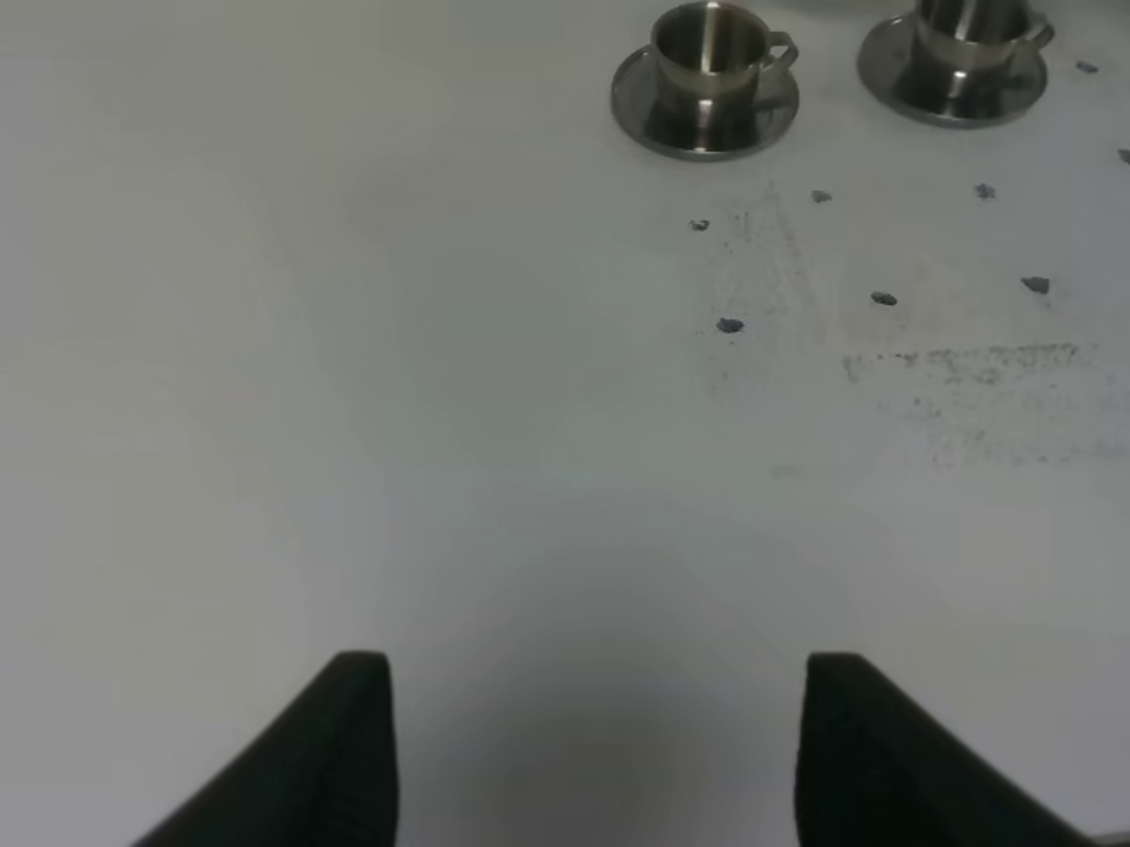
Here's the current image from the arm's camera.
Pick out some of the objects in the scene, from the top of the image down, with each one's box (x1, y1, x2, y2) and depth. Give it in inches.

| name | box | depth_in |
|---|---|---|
| metal cup | [650, 0, 798, 129] | 20.9 |
| metal cup | [911, 0, 1054, 99] | 20.5 |
| metal saucer | [858, 14, 1047, 129] | 22.0 |
| metal saucer | [611, 48, 800, 162] | 21.1 |

